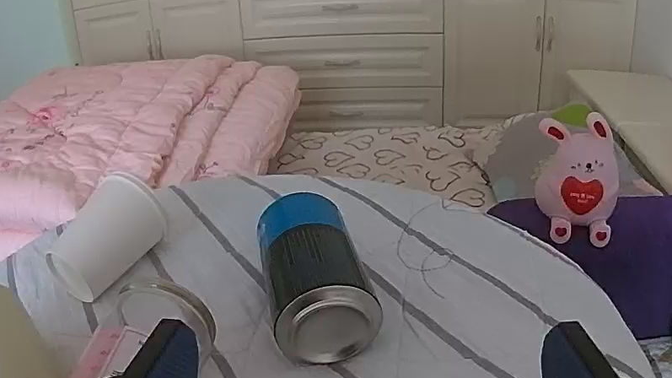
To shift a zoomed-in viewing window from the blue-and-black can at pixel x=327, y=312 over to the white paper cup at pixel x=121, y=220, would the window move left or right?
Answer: Left
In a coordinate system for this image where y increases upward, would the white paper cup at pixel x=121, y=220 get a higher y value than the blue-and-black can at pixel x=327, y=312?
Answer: Yes
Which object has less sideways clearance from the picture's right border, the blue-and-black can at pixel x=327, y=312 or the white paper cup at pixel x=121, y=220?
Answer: The blue-and-black can
